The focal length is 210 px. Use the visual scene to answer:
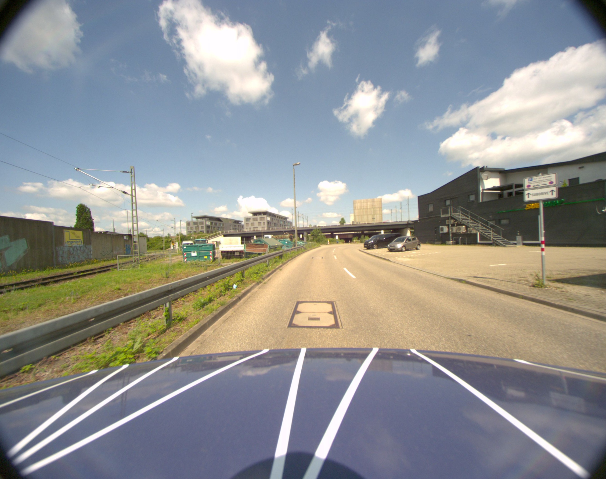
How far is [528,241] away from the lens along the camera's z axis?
19.5 m

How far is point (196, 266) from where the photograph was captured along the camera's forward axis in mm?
15723

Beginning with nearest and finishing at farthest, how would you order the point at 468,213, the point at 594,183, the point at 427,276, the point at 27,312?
the point at 27,312 → the point at 427,276 → the point at 594,183 → the point at 468,213

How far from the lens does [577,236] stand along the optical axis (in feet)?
54.2

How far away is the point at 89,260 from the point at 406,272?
30.5m

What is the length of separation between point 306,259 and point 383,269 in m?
8.01

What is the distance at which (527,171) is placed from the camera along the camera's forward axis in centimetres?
2189

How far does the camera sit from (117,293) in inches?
323

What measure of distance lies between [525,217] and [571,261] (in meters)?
10.9

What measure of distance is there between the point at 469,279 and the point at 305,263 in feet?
31.0

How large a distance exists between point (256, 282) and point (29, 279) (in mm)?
16860

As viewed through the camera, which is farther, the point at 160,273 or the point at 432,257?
the point at 432,257

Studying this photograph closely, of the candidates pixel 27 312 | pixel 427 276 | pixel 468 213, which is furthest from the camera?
pixel 468 213

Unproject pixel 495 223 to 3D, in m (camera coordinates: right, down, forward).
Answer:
(20.05, -1.98, 22.33)

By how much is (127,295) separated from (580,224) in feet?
95.4

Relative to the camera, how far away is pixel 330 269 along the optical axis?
12429 mm

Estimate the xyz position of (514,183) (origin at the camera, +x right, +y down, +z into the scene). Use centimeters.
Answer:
(2356, -647, 2381)

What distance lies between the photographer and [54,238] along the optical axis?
1770 centimetres

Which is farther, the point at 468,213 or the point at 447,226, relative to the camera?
the point at 447,226

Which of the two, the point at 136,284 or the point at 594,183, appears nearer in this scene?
the point at 136,284

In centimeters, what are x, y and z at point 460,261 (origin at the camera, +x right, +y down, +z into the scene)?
(998, 124, 1361)

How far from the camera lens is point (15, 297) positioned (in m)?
7.89

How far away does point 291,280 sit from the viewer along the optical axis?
29.7ft
